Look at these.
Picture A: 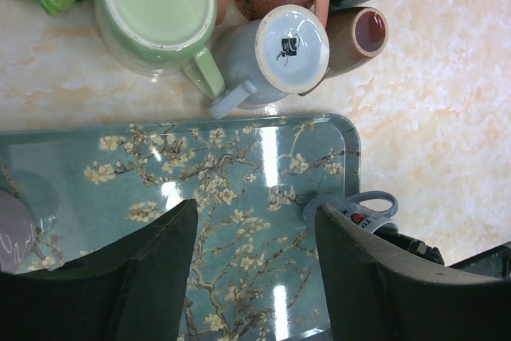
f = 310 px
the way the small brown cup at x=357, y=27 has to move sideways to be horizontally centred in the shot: left.
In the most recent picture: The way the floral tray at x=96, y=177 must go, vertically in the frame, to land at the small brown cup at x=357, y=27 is up.
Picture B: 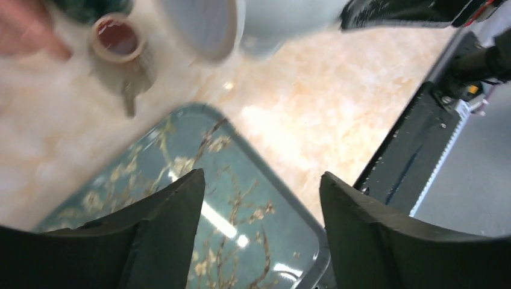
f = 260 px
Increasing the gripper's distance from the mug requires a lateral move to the right.
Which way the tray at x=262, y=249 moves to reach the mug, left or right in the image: left.
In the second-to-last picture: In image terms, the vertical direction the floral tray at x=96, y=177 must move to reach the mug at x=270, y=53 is up.
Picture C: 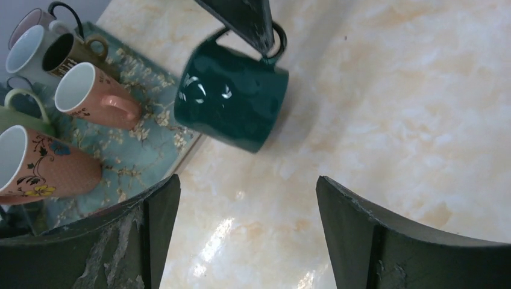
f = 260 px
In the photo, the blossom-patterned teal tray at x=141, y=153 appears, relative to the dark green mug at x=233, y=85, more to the left.
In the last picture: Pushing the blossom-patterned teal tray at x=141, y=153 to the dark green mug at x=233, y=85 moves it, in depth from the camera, closer
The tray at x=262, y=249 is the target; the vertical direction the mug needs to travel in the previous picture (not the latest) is down.
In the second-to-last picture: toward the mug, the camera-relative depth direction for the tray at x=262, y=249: closer
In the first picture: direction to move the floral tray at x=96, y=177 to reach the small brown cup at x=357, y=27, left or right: right
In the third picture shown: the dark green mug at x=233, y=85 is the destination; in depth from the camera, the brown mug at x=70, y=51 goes closer
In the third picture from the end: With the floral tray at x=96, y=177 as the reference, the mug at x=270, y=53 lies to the right in the picture.
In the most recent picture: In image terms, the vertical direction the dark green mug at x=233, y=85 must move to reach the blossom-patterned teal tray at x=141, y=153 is down.
